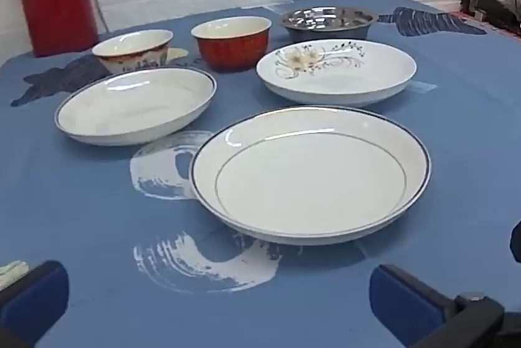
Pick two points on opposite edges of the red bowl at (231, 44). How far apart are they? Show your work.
Real size ~ 9.1 cm
Opposite edges: (197, 43), (267, 43)
Size in the image = 267 - 197 = 70 px
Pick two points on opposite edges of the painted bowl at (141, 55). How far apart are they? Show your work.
Real size ~ 9.6 cm
Opposite edges: (98, 58), (169, 44)
Size in the image = sqrt((169 - 98)**2 + (58 - 44)**2) = 72 px
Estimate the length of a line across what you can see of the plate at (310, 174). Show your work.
Real size ~ 17.5 cm
Opposite edges: (190, 175), (429, 175)
Size in the image = 429 - 190 = 239 px
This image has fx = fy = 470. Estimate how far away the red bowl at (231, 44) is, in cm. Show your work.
Distance from the camera = focal length * real size / size in the image = 470 * 9.1 / 70 = 61.1 cm
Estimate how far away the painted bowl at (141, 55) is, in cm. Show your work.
Distance from the camera = focal length * real size / size in the image = 470 * 9.6 / 72 = 62.7 cm
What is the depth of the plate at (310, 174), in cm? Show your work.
Distance from the camera = focal length * real size / size in the image = 470 * 17.5 / 239 = 34.4 cm
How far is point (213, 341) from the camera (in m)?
0.243
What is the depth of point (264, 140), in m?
0.402
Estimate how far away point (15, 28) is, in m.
0.910
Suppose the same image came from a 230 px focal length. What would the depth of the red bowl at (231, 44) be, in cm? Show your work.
Distance from the camera = focal length * real size / size in the image = 230 * 9.1 / 70 = 29.9 cm
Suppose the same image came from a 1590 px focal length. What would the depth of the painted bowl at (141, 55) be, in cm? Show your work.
Distance from the camera = focal length * real size / size in the image = 1590 * 9.6 / 72 = 212.0 cm
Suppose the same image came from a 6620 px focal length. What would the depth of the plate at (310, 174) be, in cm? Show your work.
Distance from the camera = focal length * real size / size in the image = 6620 * 17.5 / 239 = 484.7 cm
